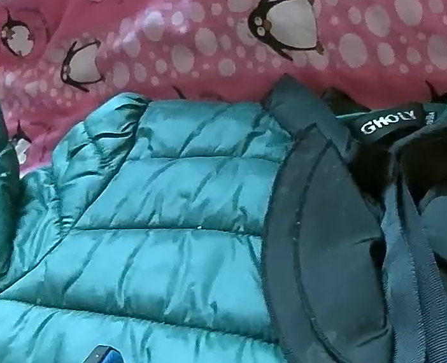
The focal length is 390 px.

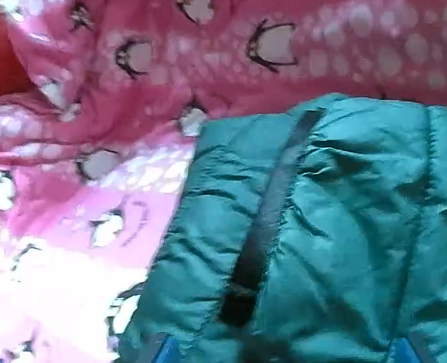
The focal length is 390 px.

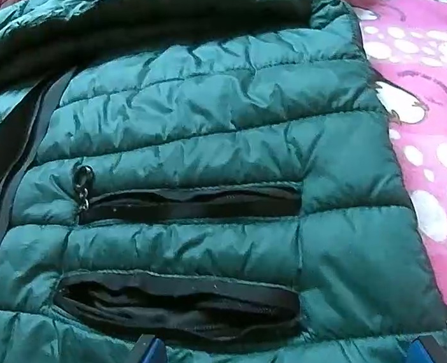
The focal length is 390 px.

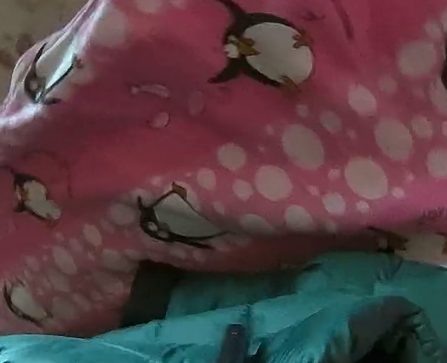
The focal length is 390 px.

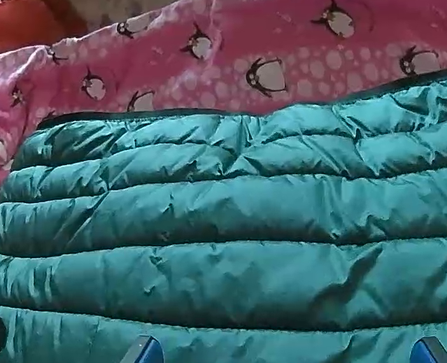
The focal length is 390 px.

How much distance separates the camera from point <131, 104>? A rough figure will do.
About 22 in.

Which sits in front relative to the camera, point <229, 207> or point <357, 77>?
Point <229, 207>.

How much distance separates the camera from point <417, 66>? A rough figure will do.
About 16 in.

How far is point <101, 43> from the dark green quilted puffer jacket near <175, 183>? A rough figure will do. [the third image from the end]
About 7 in.

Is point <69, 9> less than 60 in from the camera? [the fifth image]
Yep.

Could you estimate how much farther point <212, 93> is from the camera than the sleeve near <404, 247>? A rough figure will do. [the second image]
About 10 in.

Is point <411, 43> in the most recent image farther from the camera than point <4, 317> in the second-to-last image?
Yep.

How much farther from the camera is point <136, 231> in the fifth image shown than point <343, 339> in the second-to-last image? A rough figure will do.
4 in.

